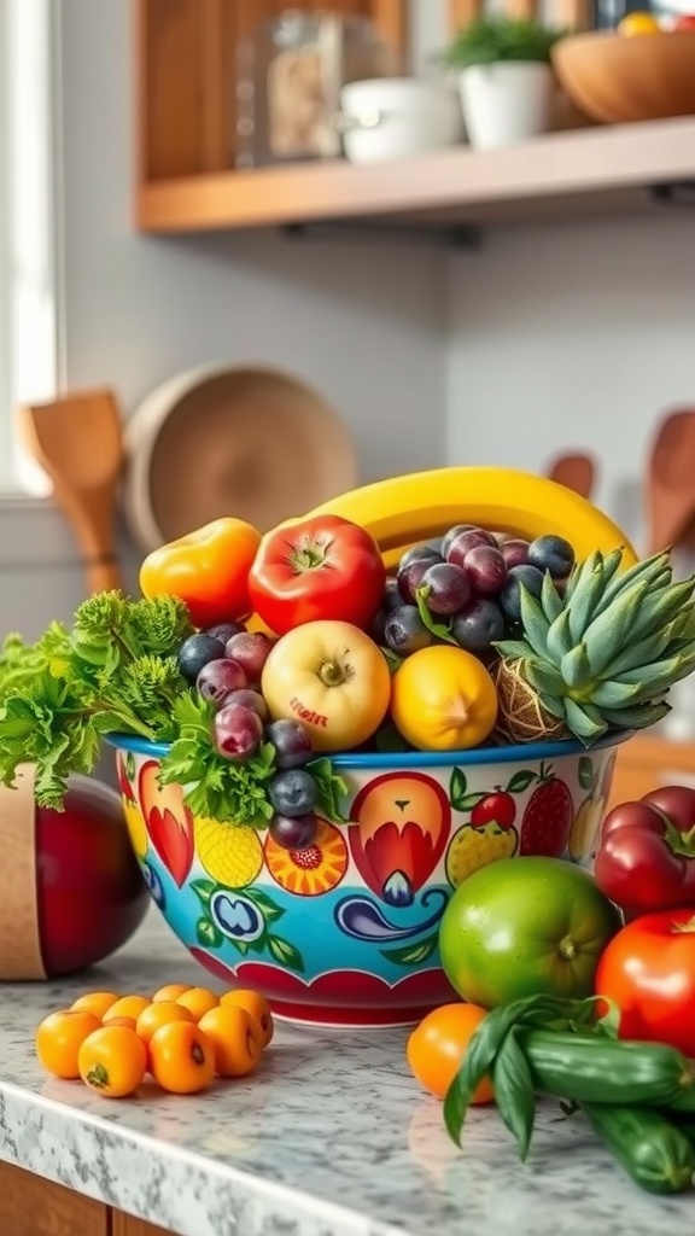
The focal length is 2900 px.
Between the yellow banana at pixel [477, 505] and the bunch of grapes at pixel [250, 722], how far is it?
Around 0.28 m
For the log: distance between the red tomato at pixel [316, 575] and the colorful ceramic bowl at pixel [356, 869]?
Around 0.16 m
Looking at this photo, what's the depth of the bunch of grapes at pixel [250, 722]?
Around 1.50 m
